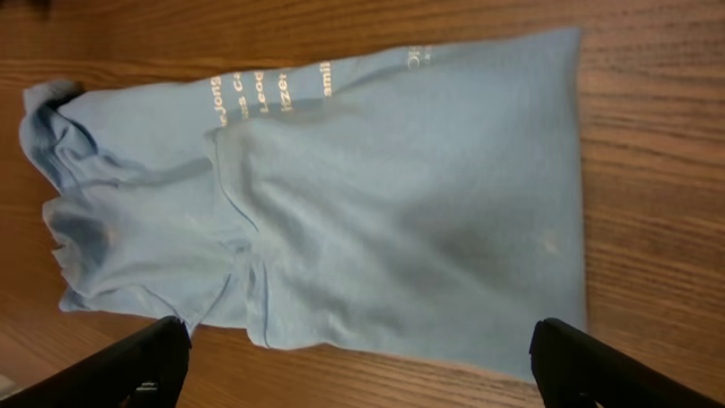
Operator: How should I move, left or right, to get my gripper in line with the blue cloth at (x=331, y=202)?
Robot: Left.
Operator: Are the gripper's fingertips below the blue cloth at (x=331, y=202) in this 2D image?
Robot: Yes.
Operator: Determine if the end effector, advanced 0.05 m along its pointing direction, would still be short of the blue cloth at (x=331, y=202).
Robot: Yes.
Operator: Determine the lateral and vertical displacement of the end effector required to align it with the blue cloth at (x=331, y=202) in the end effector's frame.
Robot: Left by 0.018 m, then down by 0.023 m.
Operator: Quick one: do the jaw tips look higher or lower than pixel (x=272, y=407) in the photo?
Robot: Higher.
